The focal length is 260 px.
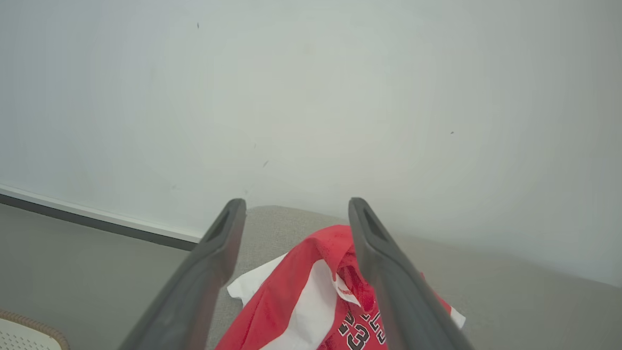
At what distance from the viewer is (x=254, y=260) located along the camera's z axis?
0.367m

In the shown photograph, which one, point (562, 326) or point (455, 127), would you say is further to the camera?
point (455, 127)

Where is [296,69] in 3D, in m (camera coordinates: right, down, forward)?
(-0.028, -0.205, 0.521)

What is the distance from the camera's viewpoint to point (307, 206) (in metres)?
0.657

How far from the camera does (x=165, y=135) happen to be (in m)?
0.601

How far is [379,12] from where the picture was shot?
1.539 feet

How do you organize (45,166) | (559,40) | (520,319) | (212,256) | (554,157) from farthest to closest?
(45,166) → (554,157) → (559,40) → (520,319) → (212,256)

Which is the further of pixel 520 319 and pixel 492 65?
pixel 492 65

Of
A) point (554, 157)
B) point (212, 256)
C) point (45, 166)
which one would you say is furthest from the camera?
point (45, 166)

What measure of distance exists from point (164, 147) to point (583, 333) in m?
0.879

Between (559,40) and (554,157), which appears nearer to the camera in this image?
(559,40)

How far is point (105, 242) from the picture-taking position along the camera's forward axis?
26.35 inches

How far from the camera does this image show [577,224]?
60.4 centimetres

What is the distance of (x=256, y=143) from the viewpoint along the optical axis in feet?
1.944

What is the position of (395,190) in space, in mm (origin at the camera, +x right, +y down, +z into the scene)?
(203, 37, 619)

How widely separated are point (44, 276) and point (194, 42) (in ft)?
2.092

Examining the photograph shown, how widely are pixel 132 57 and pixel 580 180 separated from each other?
1.001 m

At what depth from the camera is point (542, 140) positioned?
0.529 m

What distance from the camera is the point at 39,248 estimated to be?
0.594 metres

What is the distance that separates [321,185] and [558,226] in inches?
23.47

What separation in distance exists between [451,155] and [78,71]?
83.2cm

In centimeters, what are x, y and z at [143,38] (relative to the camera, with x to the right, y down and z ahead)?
(-33.0, -27.0, 51.4)

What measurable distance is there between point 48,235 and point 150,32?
1.954 feet
